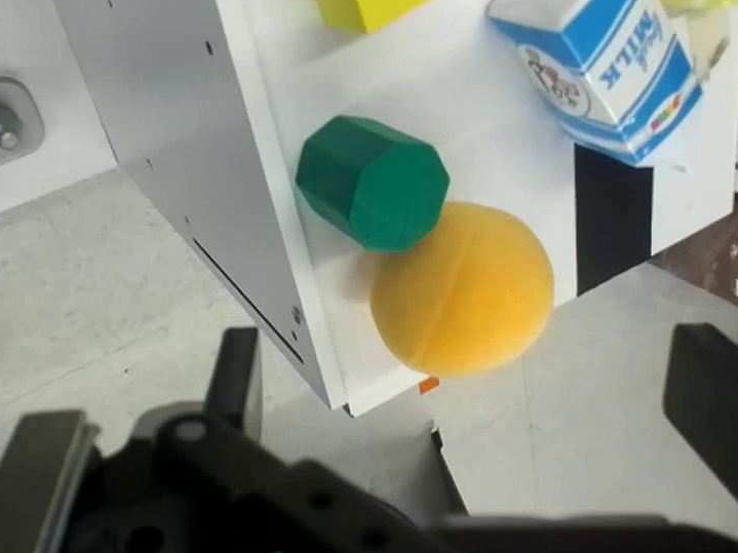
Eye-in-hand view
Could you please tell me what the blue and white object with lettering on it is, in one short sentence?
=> It is a milk carton.
Now determine: the spot at pixel (270, 238) or the green octagonal block at (385, 186), which is farther from the camera?
=> The spot at pixel (270, 238)
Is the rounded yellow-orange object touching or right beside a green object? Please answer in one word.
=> Yes
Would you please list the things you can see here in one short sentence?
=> I can see a green prism-shaped block, a rounded yellow-orange object, a milk carton, part of a yellow block, a white surface and dark gripper parts.
Please report the distance between the lens and the spot at pixel (343, 282). [cm]
=> 29.7 centimetres
